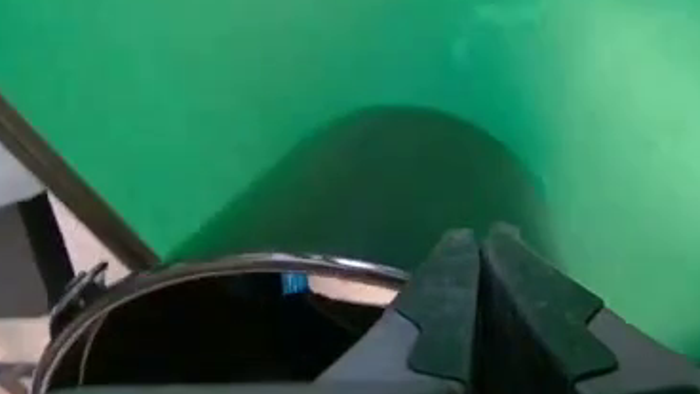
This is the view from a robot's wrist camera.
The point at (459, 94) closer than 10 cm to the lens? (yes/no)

no

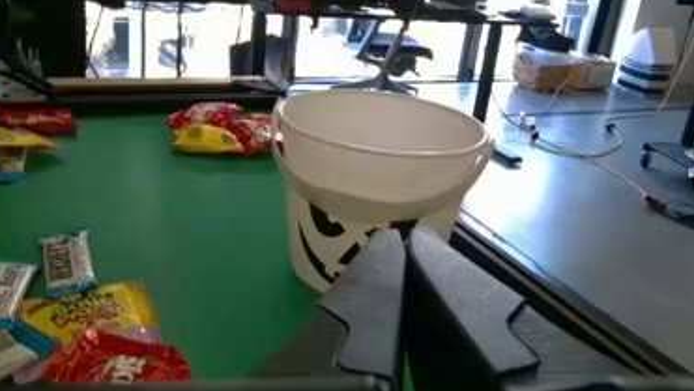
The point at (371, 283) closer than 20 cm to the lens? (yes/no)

yes

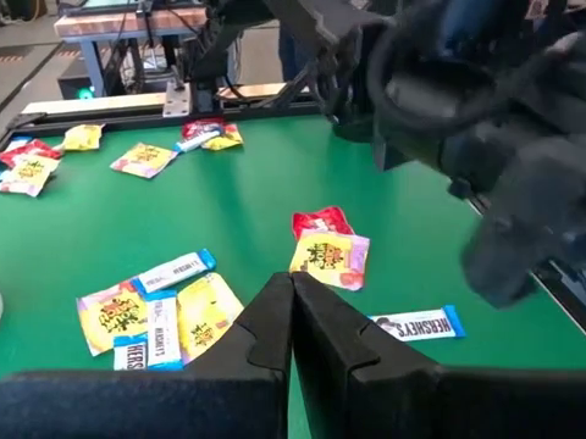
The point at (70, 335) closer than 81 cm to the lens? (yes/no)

yes

